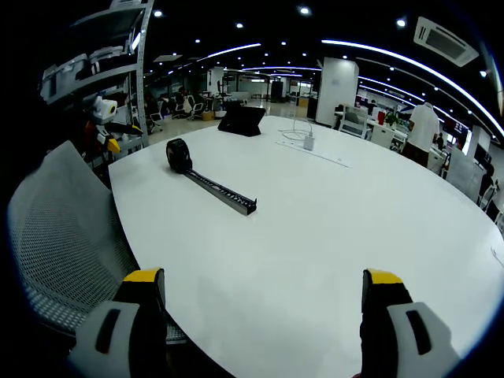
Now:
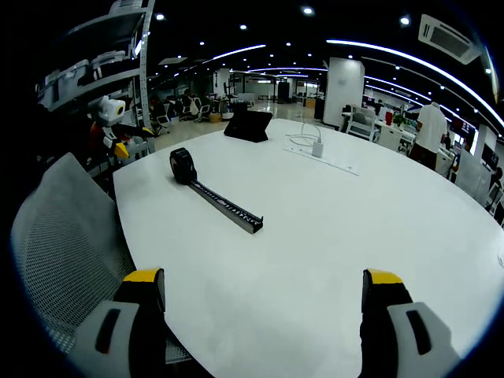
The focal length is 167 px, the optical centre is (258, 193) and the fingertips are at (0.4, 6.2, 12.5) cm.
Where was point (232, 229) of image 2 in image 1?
[227, 213]
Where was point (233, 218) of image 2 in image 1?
[227, 202]
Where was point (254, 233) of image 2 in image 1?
[248, 215]
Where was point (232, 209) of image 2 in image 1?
[227, 194]
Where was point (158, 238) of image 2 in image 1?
[155, 223]
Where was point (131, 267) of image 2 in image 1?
[128, 255]
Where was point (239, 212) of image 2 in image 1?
[234, 196]
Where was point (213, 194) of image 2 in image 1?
[208, 181]
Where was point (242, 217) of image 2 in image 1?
[236, 201]
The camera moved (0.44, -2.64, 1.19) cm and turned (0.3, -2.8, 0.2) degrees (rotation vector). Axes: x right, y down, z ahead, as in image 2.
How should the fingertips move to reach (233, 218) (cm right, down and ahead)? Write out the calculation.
In image 1: (227, 202)
Lens distortion: small
Corrected for the turn = (227, 202) rotated by (-0.3, 2.8, -0.2) degrees = (235, 203)
Shift in y = 203 - 218 = -15 px
Pixels from centre = 203 - 193 = 10 px
Depth = (focal length * move down - pixels from centre * move ahead) / shift = (167 * (-2.64) - 10 * 1.19) / (-15) = (-440.88 - 11.9) / (-15) = -452.78 / (-15) = 30.2 cm
Right of the camera = (x - centre x) * depth / focal length = (233 - 258) * 30.2 / 167 = -4.5 cm
Down from the camera = (y - centre y) * depth / focal length = (218 - 193) * 30.2 / 167 = 4.5 cm
Offset = (right, down, depth) - fingertips = (-4.5, 4.5, 30.2) - (0.4, 6.2, 12.5) = (-4.9, -1.7, 17.7) cm
Between the fingers? no
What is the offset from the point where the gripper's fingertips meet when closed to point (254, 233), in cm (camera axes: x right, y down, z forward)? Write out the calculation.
In image 1: (248, 215)
Lens distortion: small
Corrected for the turn = (248, 215) rotated by (-0.3, 2.8, -0.2) degrees = (256, 216)
Shift in y = 216 - 233 = -17 px
Pixels from centre = 216 - 193 = 23 px
Depth = (focal length * move down - pixels from centre * move ahead) / shift = (167 * (-2.64) - 23 * 1.19) / (-17) = (-440.88 - 27.37) / (-17) = -468.25 / (-17) = 27.5 cm
Right of the camera = (x - centre x) * depth / focal length = (254 - 258) * 27.5 / 167 = -0.7 cm
Down from the camera = (y - centre y) * depth / focal length = (233 - 193) * 27.5 / 167 = 6.6 cm
Offset = (right, down, depth) - fingertips = (-0.7, 6.6, 27.5) - (0.4, 6.2, 12.5) = (-1.1, 0.4, 15.0) cm
Between the fingers? no
